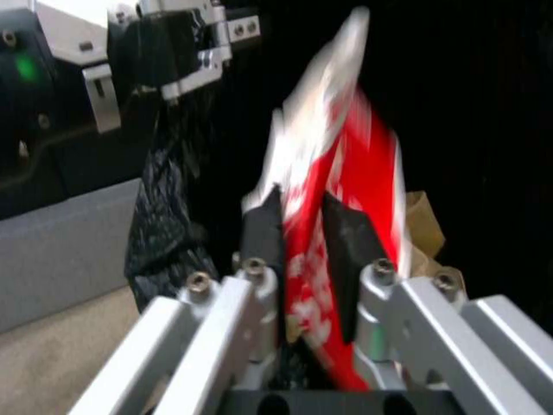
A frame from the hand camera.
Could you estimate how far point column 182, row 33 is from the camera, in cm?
17cm or so.
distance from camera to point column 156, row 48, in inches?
6in.
